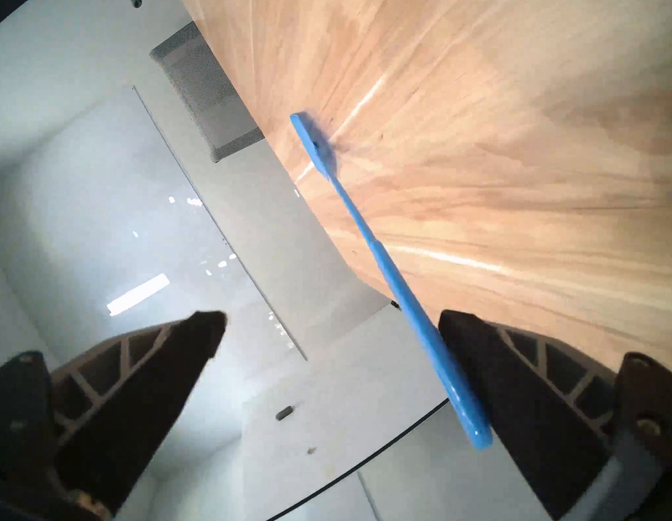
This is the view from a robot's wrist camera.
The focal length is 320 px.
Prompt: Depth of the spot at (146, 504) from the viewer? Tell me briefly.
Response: The depth is 2338 millimetres.

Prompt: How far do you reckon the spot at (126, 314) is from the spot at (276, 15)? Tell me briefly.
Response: About 2817 millimetres.

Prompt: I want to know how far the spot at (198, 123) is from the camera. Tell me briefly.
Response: Looks like 1064 millimetres.

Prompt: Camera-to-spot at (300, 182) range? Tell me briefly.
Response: Its depth is about 783 millimetres.

